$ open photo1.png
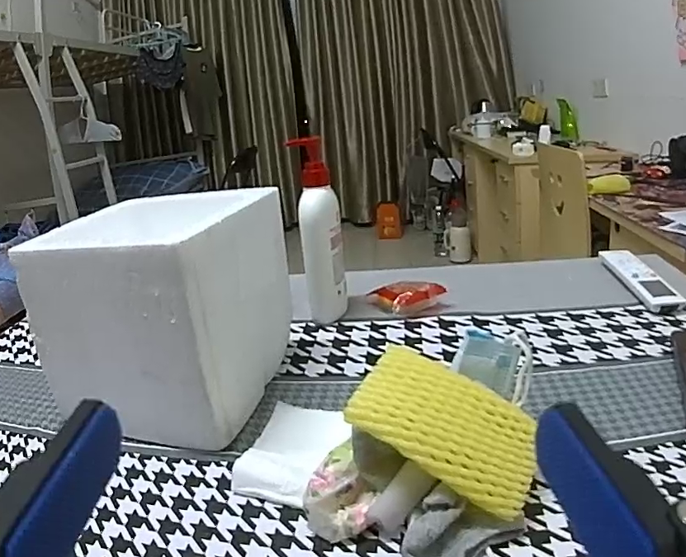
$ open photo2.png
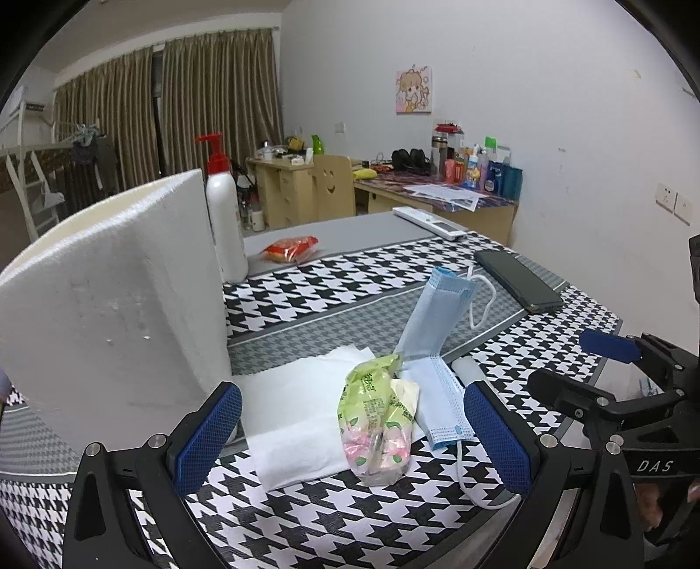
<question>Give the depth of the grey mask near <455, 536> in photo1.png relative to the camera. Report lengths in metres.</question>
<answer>0.243 m</answer>
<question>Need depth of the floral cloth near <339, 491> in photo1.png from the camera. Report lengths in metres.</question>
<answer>0.272 m</answer>
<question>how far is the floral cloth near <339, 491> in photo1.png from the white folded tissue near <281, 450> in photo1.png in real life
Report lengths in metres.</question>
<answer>0.082 m</answer>
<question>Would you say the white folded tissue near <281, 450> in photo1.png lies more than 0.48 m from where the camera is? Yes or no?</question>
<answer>no</answer>
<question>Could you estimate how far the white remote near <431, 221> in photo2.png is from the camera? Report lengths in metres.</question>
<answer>0.506 m</answer>
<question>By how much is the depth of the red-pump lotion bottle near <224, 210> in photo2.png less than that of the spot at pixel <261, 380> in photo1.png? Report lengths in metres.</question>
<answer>0.131 m</answer>
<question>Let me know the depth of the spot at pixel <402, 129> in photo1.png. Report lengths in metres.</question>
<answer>3.839 m</answer>
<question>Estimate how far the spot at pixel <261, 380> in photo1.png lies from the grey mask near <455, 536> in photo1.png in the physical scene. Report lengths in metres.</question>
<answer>0.221 m</answer>
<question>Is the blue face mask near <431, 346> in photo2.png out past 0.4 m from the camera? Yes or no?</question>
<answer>no</answer>
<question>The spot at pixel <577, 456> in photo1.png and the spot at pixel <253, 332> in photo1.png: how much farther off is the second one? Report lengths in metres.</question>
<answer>0.310 m</answer>
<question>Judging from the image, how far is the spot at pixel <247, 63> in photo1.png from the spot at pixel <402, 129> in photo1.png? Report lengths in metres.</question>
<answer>1.354 m</answer>
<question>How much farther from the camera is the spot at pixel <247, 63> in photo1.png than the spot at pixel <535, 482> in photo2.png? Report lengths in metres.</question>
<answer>3.702 m</answer>
